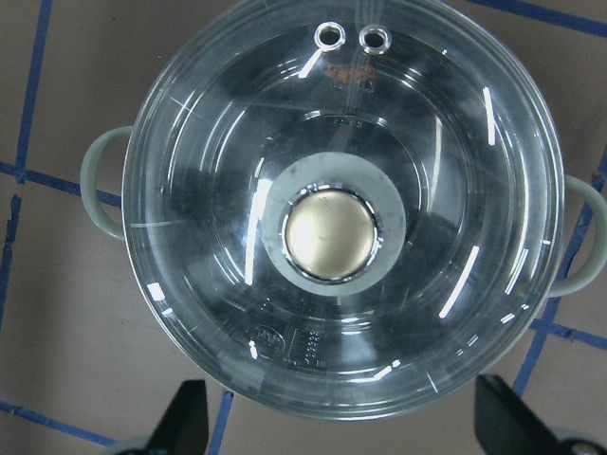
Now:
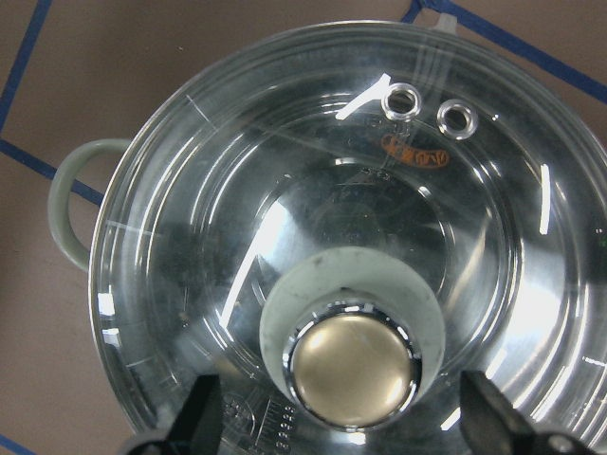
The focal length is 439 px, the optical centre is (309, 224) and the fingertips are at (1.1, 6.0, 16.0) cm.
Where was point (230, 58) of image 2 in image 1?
[196, 37]
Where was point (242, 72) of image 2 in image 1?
[208, 47]
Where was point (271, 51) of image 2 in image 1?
[226, 25]
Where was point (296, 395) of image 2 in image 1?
[295, 264]
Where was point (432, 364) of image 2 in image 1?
[397, 230]
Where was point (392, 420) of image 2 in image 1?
[370, 268]
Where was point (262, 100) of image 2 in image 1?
[232, 70]
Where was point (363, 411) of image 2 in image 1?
[346, 265]
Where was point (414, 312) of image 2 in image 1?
[374, 191]
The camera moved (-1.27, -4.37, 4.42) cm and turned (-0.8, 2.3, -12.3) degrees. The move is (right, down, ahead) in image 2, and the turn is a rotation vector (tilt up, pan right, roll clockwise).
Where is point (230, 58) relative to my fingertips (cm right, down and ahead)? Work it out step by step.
Same point in image 1: (196, 37)
Lens distortion: small
Corrected for the turn = (196, 37) rotated by (0.8, -2.3, 12.3) degrees = (220, 6)
Disparity in y = 6 - 58 = -52 px
Pixels from centre = 6 - 224 = -218 px
Depth = (focal length × move down - pixels from centre × move ahead) / disparity = (439 × (-4.37) - (-218) × 4.42) / (-52) = (-1918.43 - (-963.56)) / (-52) = -954.87 / (-52) = 18.4 cm
Right of the camera = (x - centre x) × depth / focal length = (230 - 309) × 18.4 / 439 = -3.3 cm
Down from the camera = (y - centre y) × depth / focal length = (58 - 224) × 18.4 / 439 = -7.0 cm
From the fingertips = (right, down, depth) - fingertips = (-3.3, -7.0, 18.4) - (1.1, 6.0, 16.0) = (-4.4, -13.0, 2.4) cm
Would closing now pinch that exact spot? no
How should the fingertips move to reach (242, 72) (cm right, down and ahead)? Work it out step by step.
Same point in image 1: (208, 47)
Lens distortion: small
Corrected for the turn = (208, 47) rotated by (0.8, -2.3, 12.3) degrees = (230, 19)
Disparity in y = 19 - 72 = -53 px
Pixels from centre = 19 - 224 = -205 px
Depth = (focal length × move down - pixels from centre × move ahead) / disparity = (439 × (-4.37) - (-205) × 4.42) / (-53) = (-1918.43 - (-906.1)) / (-53) = -1012.33 / (-53) = 19.1 cm
Right of the camera = (x - centre x) × depth / focal length = (242 - 309) × 19.1 / 439 = -2.9 cm
Down from the camera = (y - centre y) × depth / focal length = (72 - 224) × 19.1 / 439 = -6.6 cm
From the fingertips = (right, down, depth) - fingertips = (-2.9, -6.6, 19.1) - (1.1, 6.0, 16.0) = (-4.0, -12.6, 3.1) cm
Would closing now pinch that exact spot? no
